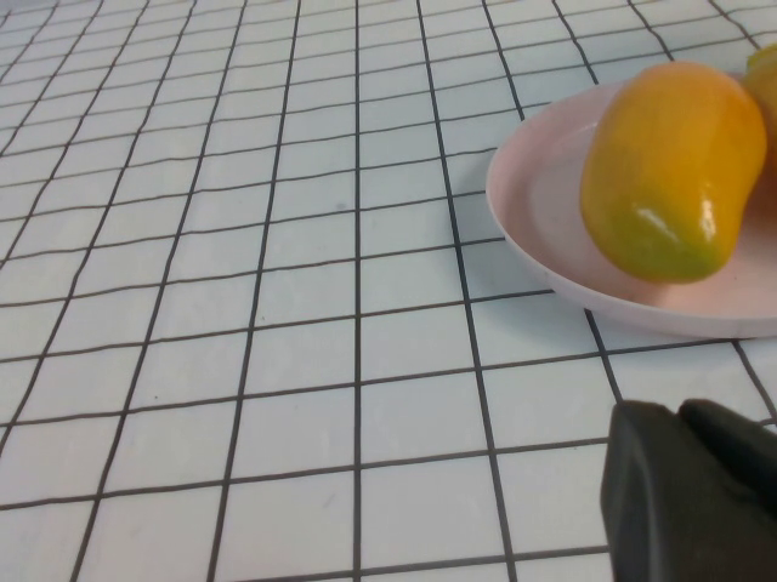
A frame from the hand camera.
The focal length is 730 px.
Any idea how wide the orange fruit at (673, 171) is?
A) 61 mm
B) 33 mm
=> A) 61 mm
